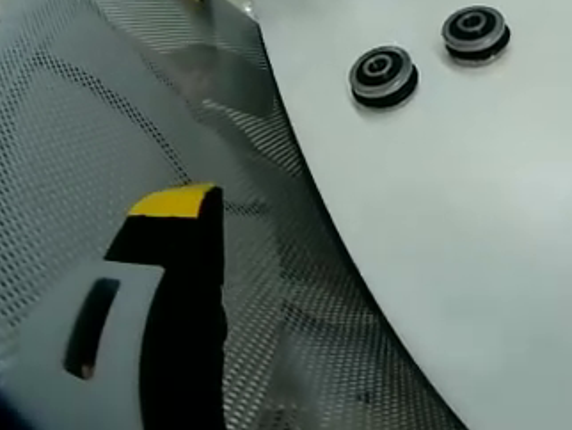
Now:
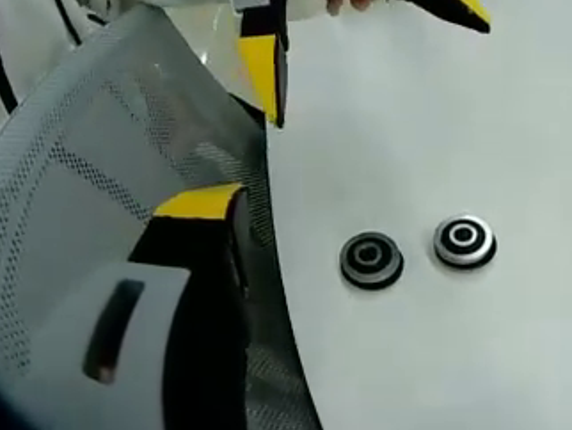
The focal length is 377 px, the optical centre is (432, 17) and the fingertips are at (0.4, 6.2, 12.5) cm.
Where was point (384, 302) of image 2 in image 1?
[401, 117]
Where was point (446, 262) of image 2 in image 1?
[459, 54]
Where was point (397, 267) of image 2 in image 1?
[410, 71]
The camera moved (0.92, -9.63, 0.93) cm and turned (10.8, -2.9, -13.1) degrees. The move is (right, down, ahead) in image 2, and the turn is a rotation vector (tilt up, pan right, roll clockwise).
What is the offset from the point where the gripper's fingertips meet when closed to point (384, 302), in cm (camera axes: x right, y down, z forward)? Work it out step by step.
In image 1: (401, 117)
Lens distortion: too large to triangulate
Estimated depth ≈ 20.1 cm
Right of the camera ≈ -3.2 cm
Down from the camera ≈ 19.4 cm
From the fingertips = (right, down, depth) - fingertips = (-3.2, 19.4, 20.1) - (0.4, 6.2, 12.5) = (-3.6, 13.2, 7.6) cm
Is that point where the fingertips would close? no
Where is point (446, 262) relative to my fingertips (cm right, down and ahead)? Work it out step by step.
In image 1: (459, 54)
Lens distortion: too large to triangulate
Estimated depth ≈ 22.0 cm
Right of the camera ≈ 1.0 cm
Down from the camera ≈ 16.8 cm
From the fingertips = (right, down, depth) - fingertips = (1.0, 16.8, 22.0) - (0.4, 6.2, 12.5) = (0.6, 10.6, 9.5) cm
Is that point where the fingertips would close? no
